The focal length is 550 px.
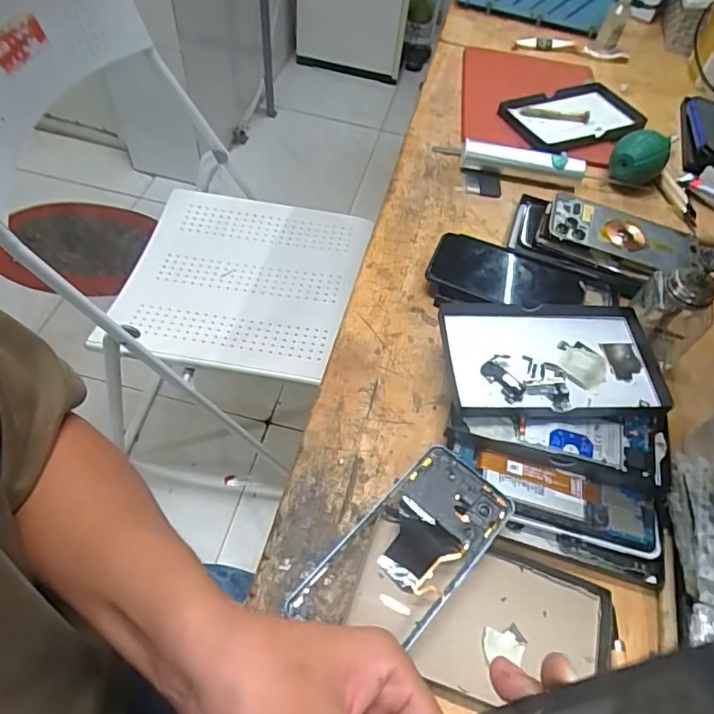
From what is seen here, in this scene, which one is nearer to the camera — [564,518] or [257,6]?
[564,518]

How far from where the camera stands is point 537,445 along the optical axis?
42.0 cm

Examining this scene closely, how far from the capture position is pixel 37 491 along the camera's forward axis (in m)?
0.335

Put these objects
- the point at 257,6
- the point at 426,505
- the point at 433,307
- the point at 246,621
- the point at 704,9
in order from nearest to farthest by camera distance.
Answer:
1. the point at 246,621
2. the point at 426,505
3. the point at 433,307
4. the point at 704,9
5. the point at 257,6

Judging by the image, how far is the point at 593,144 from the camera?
0.658 metres

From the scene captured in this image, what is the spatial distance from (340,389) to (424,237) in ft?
0.669

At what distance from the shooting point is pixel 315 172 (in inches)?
63.67

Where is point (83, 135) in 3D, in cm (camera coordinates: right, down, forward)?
(-70.7, -57.4, 142.6)

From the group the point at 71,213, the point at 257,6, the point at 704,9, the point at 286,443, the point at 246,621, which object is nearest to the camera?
the point at 246,621

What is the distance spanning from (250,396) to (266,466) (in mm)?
155

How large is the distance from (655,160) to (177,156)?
3.780 feet

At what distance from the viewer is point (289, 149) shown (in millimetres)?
1597

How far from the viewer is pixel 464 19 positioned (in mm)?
798

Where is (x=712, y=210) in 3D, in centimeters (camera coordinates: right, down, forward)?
(41.1, -17.0, 62.0)

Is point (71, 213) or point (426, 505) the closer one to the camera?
point (426, 505)

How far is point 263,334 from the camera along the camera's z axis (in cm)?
82.4

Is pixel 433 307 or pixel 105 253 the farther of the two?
pixel 105 253

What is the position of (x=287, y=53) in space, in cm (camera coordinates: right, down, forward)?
(-21.4, -93.9, 168.5)

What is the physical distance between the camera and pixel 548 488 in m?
0.409

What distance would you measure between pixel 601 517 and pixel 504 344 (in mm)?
151

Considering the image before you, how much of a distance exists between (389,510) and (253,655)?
0.581 ft

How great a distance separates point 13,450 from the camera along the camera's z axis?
12.91 inches

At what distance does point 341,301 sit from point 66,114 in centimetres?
104.8
